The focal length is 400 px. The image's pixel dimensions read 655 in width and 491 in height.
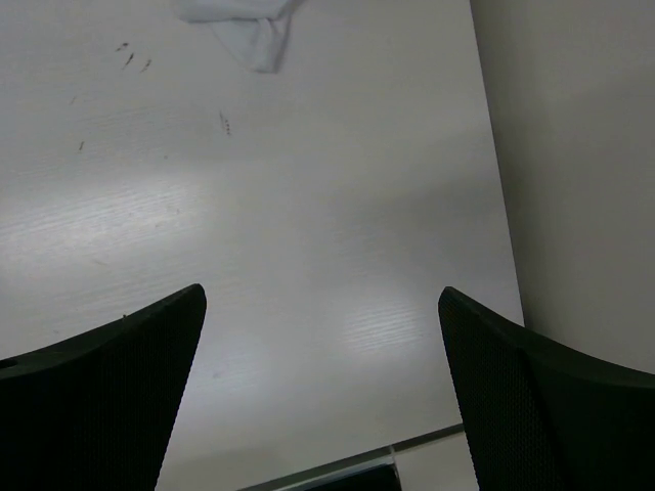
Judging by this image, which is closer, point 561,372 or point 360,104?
point 561,372

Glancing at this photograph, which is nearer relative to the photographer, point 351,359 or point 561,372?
point 561,372

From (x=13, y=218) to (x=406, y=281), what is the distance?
339 millimetres

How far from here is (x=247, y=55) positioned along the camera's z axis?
331 mm

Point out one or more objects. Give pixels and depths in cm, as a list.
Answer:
- clothing (248, 29): 32.8 cm

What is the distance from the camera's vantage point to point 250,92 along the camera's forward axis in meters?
0.335

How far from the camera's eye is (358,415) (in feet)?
1.281

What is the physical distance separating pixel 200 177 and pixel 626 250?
336 millimetres

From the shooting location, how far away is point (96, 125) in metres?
0.324

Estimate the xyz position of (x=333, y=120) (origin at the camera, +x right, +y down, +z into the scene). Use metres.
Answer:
(-0.003, -0.106, 0.347)

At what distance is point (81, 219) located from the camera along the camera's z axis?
0.331m

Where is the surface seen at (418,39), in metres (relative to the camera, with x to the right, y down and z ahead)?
(0.071, -0.177, 0.346)

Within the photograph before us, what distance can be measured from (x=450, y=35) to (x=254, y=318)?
12.03 inches

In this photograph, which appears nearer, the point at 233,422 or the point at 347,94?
the point at 347,94

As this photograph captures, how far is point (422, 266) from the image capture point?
0.377m

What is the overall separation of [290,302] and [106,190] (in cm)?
18.1

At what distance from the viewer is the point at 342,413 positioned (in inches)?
15.26

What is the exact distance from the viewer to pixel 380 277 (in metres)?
0.373
